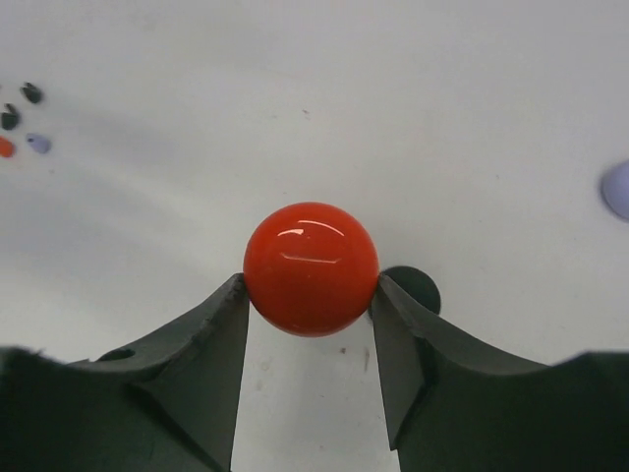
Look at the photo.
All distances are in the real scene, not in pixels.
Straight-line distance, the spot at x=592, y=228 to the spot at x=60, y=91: 49 cm.
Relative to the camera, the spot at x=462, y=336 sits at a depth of 9 cm.
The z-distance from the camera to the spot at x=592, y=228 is 27 cm.
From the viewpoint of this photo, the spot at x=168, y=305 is 28 cm away.
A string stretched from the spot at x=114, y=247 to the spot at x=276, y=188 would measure 14 cm.
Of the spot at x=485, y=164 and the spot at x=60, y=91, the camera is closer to the spot at x=485, y=164.
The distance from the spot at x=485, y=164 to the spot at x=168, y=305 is 27 cm.
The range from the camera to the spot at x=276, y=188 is 31 cm.
